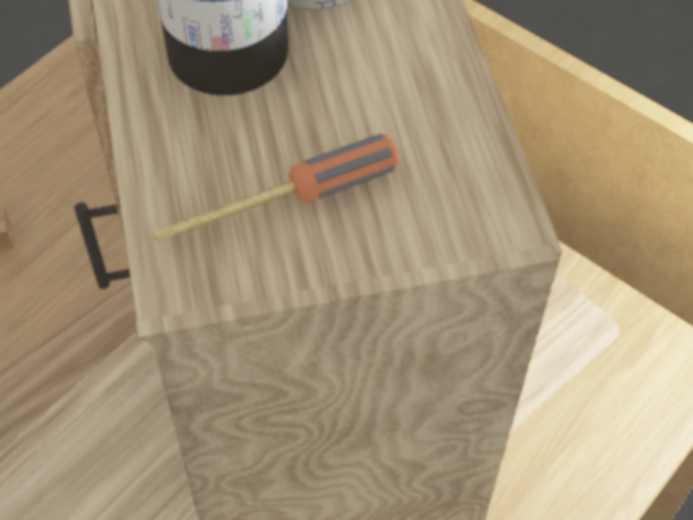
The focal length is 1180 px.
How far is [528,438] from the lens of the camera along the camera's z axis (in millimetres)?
1170

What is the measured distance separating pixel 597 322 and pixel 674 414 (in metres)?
0.12

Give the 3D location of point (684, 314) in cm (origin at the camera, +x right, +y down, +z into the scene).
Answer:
(38.7, 6.2, 137.4)

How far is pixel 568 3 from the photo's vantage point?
8.973ft

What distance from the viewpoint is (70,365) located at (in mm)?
1207

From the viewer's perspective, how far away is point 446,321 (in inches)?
26.53

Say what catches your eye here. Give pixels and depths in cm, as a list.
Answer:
- screwdriver (310, 179): 64.6 cm

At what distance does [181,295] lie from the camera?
63.0 cm

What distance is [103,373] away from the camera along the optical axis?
1.981 ft

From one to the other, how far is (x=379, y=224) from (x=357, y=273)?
35mm

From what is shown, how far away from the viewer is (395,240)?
650 mm

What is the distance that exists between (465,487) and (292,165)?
0.35 m

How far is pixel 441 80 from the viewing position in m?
0.71

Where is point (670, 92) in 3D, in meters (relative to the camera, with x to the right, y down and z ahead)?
(0.703, -0.364, 2.588)
